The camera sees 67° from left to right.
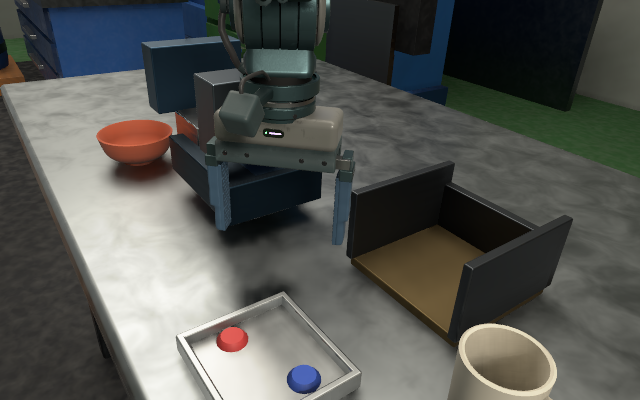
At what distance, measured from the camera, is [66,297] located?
1.63 m

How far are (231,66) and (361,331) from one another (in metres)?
0.43

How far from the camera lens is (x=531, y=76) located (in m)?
3.82

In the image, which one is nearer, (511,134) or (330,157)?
(330,157)

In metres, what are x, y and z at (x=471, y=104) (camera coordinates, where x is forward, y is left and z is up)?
(3.743, -1.183, 0.746)

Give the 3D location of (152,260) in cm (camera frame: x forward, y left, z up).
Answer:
(52.9, 18.5, -6.7)

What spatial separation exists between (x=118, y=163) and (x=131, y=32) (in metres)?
2.27

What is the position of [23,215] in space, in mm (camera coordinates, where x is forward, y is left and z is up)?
(2065, 1278, -67)

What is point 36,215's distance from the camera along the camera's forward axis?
6.790ft

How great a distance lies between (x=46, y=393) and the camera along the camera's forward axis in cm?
129.4

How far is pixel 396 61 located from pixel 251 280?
2903 mm

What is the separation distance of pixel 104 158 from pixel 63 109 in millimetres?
274

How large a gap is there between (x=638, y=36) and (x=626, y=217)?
3.81 metres

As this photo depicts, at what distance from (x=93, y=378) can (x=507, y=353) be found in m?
1.31

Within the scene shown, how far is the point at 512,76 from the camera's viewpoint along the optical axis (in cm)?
395.9

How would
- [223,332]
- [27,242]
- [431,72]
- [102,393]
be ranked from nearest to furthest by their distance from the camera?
[223,332] → [102,393] → [27,242] → [431,72]

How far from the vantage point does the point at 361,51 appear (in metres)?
1.71

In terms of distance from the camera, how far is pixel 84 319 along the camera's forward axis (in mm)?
1540

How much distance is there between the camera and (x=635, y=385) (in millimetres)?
405

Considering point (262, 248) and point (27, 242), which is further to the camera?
point (27, 242)

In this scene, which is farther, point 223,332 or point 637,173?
point 637,173

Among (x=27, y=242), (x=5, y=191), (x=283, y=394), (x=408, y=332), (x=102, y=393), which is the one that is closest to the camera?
(x=283, y=394)

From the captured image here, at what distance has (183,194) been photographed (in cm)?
66.2
